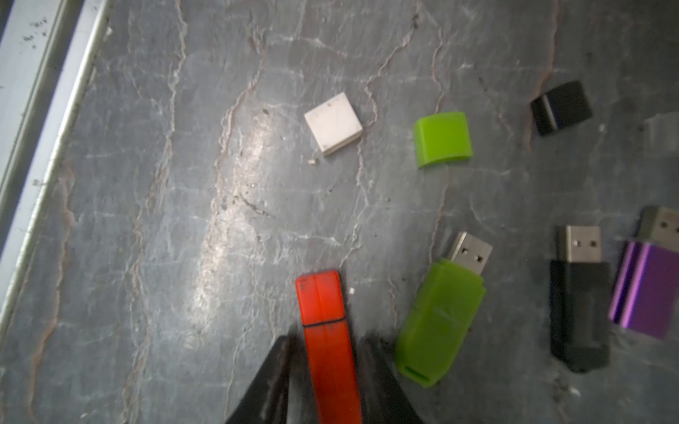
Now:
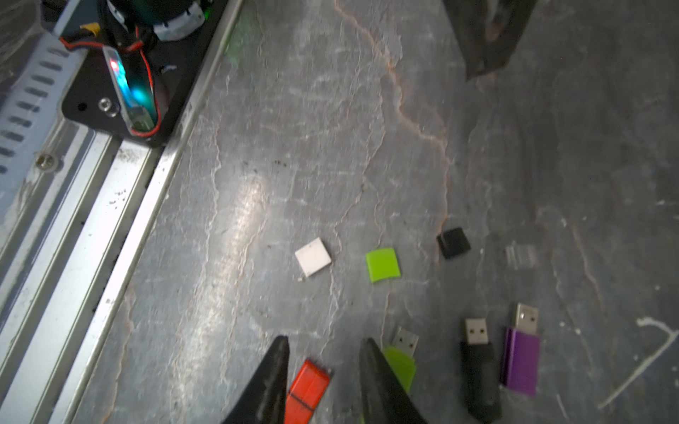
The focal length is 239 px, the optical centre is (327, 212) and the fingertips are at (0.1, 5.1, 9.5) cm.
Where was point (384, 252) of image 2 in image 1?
[448, 119]
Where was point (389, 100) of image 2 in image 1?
out of view
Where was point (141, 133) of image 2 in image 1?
out of view
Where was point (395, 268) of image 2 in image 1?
[465, 143]
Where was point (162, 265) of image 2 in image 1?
[108, 135]
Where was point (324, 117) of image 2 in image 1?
out of view
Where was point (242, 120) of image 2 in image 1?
out of view
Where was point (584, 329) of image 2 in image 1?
out of view
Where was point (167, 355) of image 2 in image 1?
[123, 260]
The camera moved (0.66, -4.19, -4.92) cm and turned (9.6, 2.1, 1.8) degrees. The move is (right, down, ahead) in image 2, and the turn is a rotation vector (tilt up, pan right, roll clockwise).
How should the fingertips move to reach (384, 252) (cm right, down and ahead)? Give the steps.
Same point in image 1: (448, 119)
Lens distortion: small
Without the rotation = (448, 119) rotated by (-9.6, -2.1, -1.8) degrees = (429, 161)
Shift in y = 161 - 252 = -91 px
Pixels from centre = 161 - 212 = -51 px
Depth = (focal length * move down - pixels from centre * move ahead) / shift = (239 * (-4.19) - (-51) * (-4.92)) / (-91) = (-1001.41 - 250.92) / (-91) = -1252.33 / (-91) = 13.8 cm
Right of the camera = (x - centre x) * depth / focal length = (384 - 327) * 13.8 / 239 = 3.3 cm
Down from the camera = (y - centre y) * depth / focal length = (252 - 212) * 13.8 / 239 = 2.3 cm
Offset = (right, down, depth) - fingertips = (3.3, 2.3, 13.8) - (0.1, 5.1, 9.5) = (3.2, -2.8, 4.3) cm
Between the fingers? no
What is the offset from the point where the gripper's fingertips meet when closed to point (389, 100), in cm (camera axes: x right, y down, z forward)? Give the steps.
Same point in image 1: out of view, so can't triangulate
Depth ~ 17.0 cm
Right of the camera ~ 4.4 cm
Down from the camera ~ -7.4 cm
Offset = (right, down, depth) - fingertips = (4.4, -7.4, 17.0) - (0.1, 5.1, 9.5) = (4.3, -12.5, 7.5) cm
Between the fingers? no
